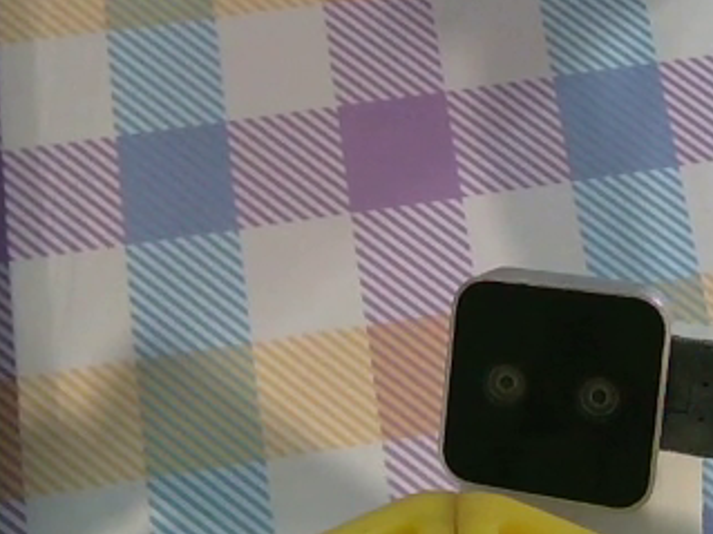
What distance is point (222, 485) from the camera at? 671 millimeters
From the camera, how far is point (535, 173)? 683 millimeters
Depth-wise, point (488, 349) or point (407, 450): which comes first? Point (488, 349)
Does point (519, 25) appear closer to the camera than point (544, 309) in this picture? No
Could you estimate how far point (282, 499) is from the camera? 667 millimeters
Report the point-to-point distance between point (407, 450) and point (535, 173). 235 millimeters
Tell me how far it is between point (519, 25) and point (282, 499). 413 millimeters
